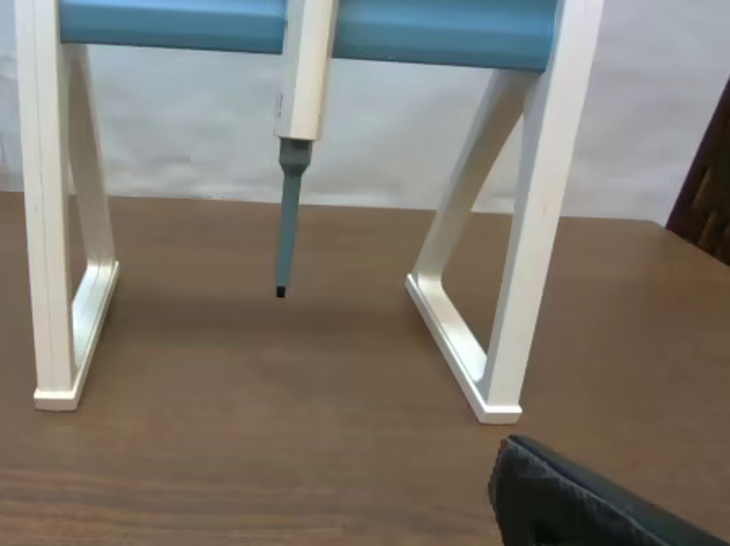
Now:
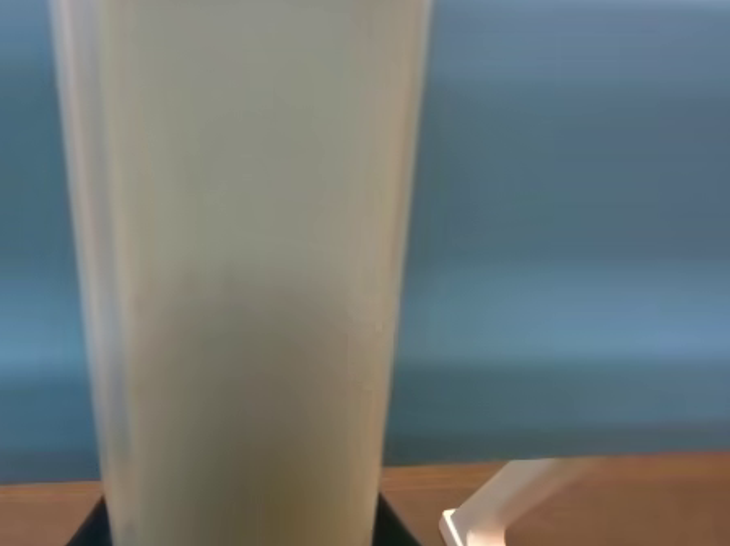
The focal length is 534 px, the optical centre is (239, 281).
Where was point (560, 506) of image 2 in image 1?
[491, 277]
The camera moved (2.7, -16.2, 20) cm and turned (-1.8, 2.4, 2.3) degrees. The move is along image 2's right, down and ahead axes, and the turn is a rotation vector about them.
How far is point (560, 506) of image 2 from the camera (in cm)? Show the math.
Same point in image 1: (491, 277)
Lens distortion: small
Without the rotation = (491, 277) rotated by (1.8, -2.4, -2.3) degrees = (464, 251)
Disparity in y = 251 − 506 = -255 px
Pixels from centre = 251 − 281 = -30 px
Depth = (focal length × move down − pixels from centre × move ahead) / disparity = (534 × (-16.2) − (-30) × 20) / (-255) = (-8650.8 − (-600)) / (-255) = -8050.8 / (-255) = 31.6 cm
